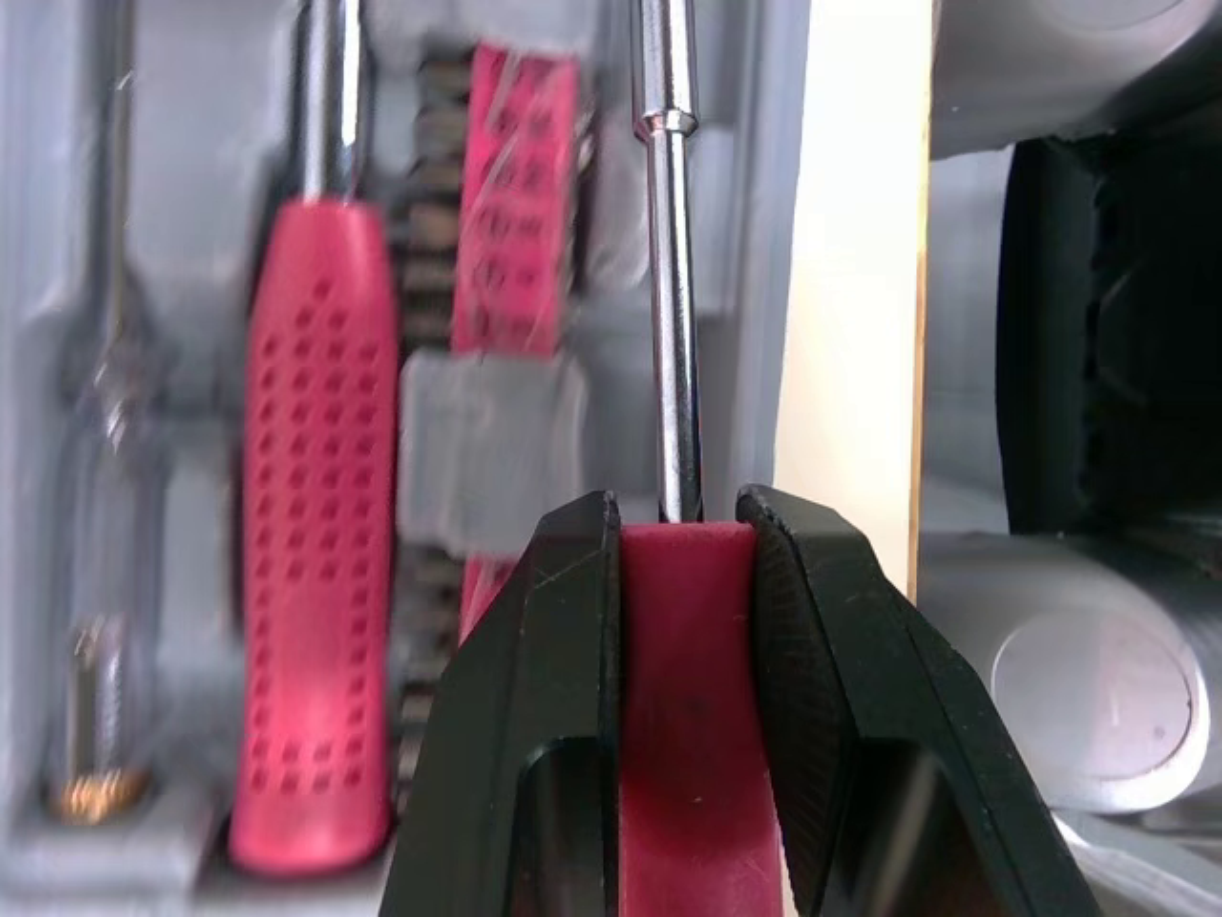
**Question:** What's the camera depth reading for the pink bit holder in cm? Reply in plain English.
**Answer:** The pink bit holder lies at roughly 11.7 cm from the camera.

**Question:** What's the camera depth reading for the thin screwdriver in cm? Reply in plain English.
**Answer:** The thin screwdriver lies at roughly 10.3 cm from the camera.

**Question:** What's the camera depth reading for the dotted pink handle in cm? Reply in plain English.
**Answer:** The dotted pink handle lies at roughly 11.3 cm from the camera.

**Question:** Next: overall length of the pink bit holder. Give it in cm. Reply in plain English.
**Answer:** Physically, the pink bit holder is about 4.7 cm in length.

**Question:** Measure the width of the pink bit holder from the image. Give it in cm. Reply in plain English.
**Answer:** To fit around the pink bit holder, the fingers should spread 1.7 cm.

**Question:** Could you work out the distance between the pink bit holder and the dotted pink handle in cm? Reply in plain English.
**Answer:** Going straight from the pink bit holder to the dotted pink handle covers 6.0 cm.

